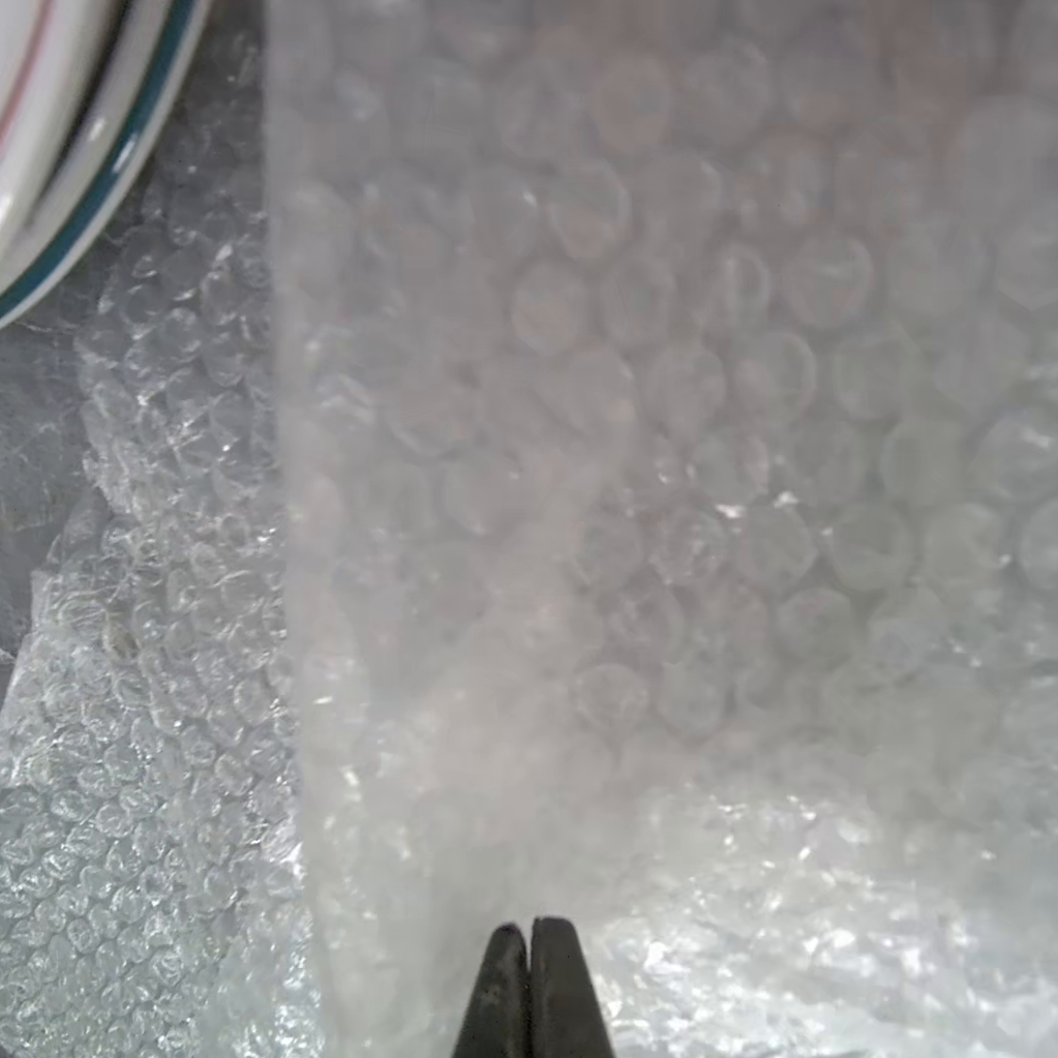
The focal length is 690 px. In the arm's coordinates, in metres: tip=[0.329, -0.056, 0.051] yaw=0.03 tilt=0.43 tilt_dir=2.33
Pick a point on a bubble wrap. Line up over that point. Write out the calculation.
Bubble wrap: pixel (903, 420)
Where the gripper would land: (586, 854)
Offset right in the picture ≈ 0.046 m
Offset up in the picture ≈ 0.073 m
Picture right, in the arm's axes = (cos(yaw), sin(yaw)) = (cos(0.03), sin(0.03)) = (1.000, 0.030)
Picture up, in the arm's axes = (-sin(yaw), cos(yaw)) = (-0.030, 1.000)
Move = offset right · picture right + offset up · picture up = 0.046 · (1.000, 0.030) + 0.073 · (-0.030, 1.000) = (0.044, 0.074) m
Target = tip + move = (0.329, -0.056) + (0.044, 0.074) = (0.373, 0.018) m
Distance to move = √(0.044² + 0.074²) = 0.086 m
Already lined up (within 0.02 m)? 0.086 ≥ 0.02, so no
